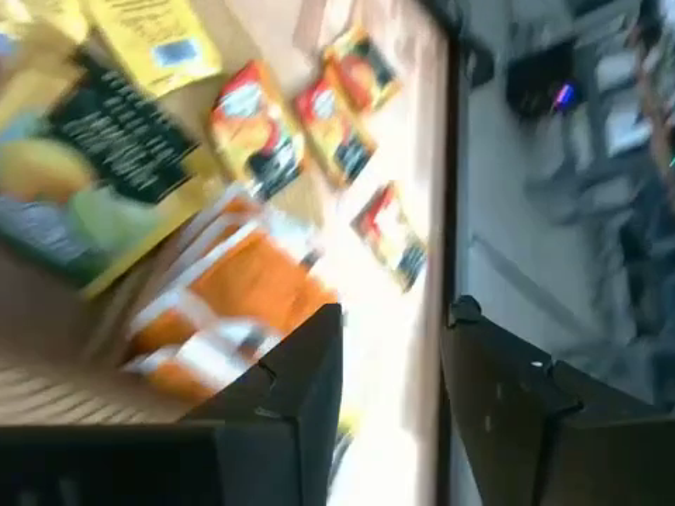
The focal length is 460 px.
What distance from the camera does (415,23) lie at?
0.49m

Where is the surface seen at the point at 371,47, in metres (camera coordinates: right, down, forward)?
(0.031, -0.183, 0.403)

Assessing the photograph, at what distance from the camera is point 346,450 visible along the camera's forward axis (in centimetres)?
29.2

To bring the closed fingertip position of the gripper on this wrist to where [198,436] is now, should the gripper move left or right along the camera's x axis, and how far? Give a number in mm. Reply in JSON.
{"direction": "left", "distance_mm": 26}

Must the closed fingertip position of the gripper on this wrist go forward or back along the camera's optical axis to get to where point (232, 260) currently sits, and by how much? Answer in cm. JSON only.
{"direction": "forward", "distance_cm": 7.2}

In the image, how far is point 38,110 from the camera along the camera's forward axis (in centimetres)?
14.1

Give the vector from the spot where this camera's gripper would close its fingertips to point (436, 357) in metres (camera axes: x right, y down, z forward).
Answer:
(0.070, 0.072, 0.280)

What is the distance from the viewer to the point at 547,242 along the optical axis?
3.21m

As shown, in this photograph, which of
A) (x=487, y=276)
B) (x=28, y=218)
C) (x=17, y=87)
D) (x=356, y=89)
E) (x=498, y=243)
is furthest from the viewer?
(x=498, y=243)

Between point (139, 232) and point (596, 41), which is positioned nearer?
point (139, 232)

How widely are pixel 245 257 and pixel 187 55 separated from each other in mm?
141

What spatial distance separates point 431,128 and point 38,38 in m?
0.39

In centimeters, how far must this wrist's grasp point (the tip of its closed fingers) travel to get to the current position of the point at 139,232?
10.9

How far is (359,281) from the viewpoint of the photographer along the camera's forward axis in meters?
0.34

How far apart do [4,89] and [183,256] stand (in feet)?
0.25

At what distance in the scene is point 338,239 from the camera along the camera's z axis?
0.33 m

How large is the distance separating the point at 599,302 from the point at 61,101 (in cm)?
353.9

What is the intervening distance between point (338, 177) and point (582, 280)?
3636 mm

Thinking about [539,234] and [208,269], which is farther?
[539,234]

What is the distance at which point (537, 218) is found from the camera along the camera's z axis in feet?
10.47

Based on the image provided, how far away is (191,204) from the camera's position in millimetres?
165

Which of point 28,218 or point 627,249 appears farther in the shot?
point 627,249

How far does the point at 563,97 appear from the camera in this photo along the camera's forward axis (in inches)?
119.62

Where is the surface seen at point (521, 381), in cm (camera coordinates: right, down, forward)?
(2.7, 1.9, 6.6)

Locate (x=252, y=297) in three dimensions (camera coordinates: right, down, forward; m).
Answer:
(-0.035, 0.018, 0.190)

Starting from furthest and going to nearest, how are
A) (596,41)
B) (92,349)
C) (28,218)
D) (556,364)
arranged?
(596,41), (92,349), (28,218), (556,364)

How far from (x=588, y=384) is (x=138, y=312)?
16.3 cm
